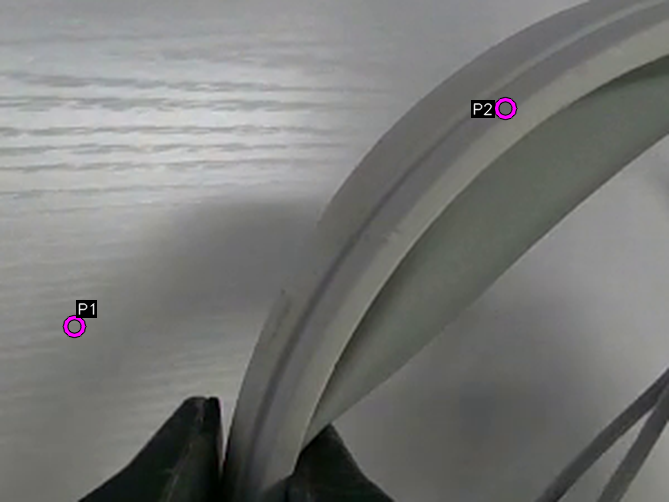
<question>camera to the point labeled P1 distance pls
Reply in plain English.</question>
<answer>Roughly 0.193 metres.</answer>
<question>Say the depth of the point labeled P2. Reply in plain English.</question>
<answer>The depth is 0.115 metres.</answer>
